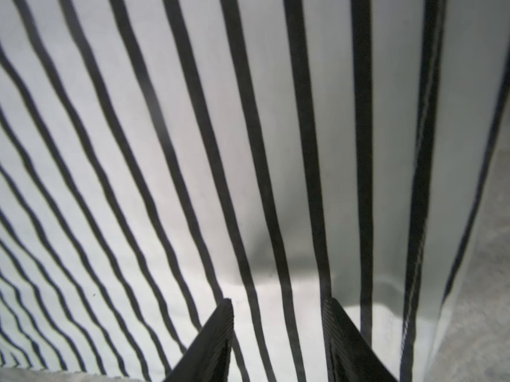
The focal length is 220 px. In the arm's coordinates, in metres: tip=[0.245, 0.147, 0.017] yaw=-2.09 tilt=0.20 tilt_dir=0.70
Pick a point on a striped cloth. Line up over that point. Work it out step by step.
Striped cloth: at (248, 152)
Where the gripper would land: (279, 288)
Gap right in the picture: about -0.011 m
Gap up in the picture: about 0.063 m
Picture right, in the arm's axes = (cos(yaw), sin(yaw)) = (cos(-2.09), sin(-2.09)) = (-0.496, -0.868)
Picture up, in the arm's axes = (-sin(yaw), cos(yaw)) = (0.868, -0.496)
Move = gap right * picture right + gap up * picture up = -0.011 * (-0.496, -0.868) + 0.063 * (0.868, -0.496) = (0.060, -0.022) m
Target = tip + move = (0.245, 0.147) + (0.060, -0.022) = (0.305, 0.125) m
Distance to move = sqrt(0.060^2 + (-0.022)^2) = 0.064 m
Lined up before moving (within 0.02 m)? 0.064 >= 0.02, so no
